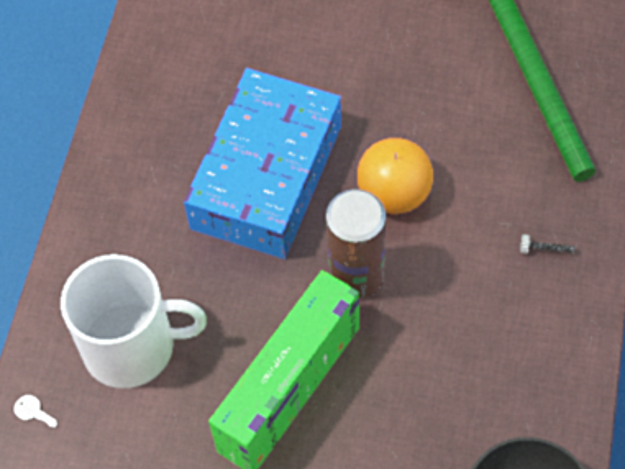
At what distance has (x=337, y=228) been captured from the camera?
1.31 m

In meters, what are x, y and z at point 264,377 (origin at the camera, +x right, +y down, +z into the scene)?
(-0.041, 0.126, 1.305)

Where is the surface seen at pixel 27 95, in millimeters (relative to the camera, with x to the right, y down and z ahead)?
(-462, -226, 2419)

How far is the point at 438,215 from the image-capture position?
146.7cm

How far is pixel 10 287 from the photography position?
2.27 metres

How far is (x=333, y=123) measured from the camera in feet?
4.83

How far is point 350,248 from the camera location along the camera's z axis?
1326 millimetres

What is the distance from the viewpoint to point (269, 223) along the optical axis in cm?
140.2

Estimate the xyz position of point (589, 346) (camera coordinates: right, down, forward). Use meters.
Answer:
(0.266, 0.108, 1.398)

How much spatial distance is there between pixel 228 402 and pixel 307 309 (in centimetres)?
11.1

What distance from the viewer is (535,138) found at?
1.50m

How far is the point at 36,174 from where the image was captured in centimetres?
235.2

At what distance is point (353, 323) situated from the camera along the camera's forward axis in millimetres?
1385
